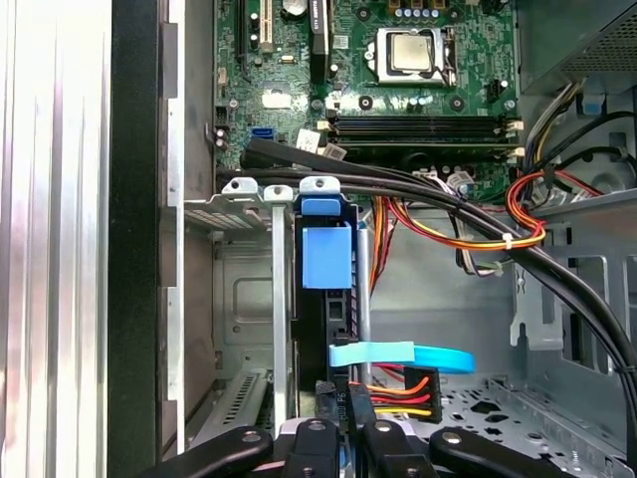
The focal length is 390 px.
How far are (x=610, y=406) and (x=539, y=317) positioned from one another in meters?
0.06

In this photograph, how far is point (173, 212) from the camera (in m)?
0.16

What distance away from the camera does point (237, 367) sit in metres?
0.31

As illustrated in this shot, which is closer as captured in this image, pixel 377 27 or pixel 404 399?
pixel 404 399

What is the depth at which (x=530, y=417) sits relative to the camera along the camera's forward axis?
248 millimetres

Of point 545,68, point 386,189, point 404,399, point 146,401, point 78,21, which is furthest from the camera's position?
point 78,21

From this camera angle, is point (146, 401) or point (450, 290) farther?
point (450, 290)

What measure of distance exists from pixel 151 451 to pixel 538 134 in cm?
33.1

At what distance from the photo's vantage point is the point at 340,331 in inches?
6.60

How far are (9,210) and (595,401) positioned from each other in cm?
44.9

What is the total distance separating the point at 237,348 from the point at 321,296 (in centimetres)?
17.1

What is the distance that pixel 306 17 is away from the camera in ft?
1.04

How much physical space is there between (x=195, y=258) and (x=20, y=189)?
0.18m

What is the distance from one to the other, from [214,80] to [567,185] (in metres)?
0.28

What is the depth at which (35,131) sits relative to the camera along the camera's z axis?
0.32 metres

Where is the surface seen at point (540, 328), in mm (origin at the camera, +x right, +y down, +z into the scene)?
(153, 58, 269)

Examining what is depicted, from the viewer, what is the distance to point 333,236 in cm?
16.8

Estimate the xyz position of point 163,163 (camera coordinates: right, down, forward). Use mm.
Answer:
(-61, -32, 155)

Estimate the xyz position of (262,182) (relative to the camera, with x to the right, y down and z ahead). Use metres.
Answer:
(-0.036, -0.039, 0.253)

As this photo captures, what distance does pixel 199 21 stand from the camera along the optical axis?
27.9 centimetres

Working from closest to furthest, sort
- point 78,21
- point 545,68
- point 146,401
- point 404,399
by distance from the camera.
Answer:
1. point 146,401
2. point 404,399
3. point 545,68
4. point 78,21

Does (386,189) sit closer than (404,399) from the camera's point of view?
No

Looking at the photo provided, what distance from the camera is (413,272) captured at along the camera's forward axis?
327 mm
